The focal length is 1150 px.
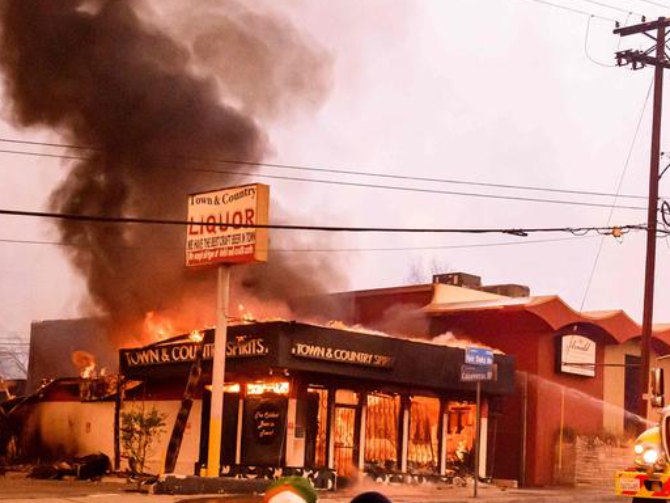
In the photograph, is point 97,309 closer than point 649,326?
No

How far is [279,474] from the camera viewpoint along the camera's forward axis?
88.6 feet

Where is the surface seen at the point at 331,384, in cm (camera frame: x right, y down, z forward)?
(-12, 341, 2979)

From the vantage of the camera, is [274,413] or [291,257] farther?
[291,257]

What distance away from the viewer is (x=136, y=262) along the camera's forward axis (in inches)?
1427

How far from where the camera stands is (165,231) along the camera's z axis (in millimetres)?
36359

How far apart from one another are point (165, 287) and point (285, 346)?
952cm

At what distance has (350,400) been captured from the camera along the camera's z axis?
99.8 ft

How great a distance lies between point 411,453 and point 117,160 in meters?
12.5

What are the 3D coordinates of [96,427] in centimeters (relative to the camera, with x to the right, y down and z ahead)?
(-667, 494, 3169)

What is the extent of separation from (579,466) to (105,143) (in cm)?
1746

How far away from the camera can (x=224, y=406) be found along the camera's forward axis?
29.3 meters

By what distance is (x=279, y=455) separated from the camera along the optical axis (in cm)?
2817

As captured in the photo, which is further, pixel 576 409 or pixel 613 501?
pixel 576 409

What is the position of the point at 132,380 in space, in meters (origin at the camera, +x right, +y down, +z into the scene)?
(-5.51, 3.53, 31.03)

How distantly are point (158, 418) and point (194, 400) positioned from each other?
73.8 inches

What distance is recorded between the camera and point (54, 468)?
1117 inches

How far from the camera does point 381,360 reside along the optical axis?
30025mm

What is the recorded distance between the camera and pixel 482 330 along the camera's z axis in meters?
37.1

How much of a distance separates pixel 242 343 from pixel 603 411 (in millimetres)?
15549

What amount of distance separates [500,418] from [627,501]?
27.8 ft

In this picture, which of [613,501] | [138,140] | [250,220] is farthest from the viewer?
[138,140]

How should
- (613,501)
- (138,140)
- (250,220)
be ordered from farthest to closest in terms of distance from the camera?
(138,140)
(613,501)
(250,220)
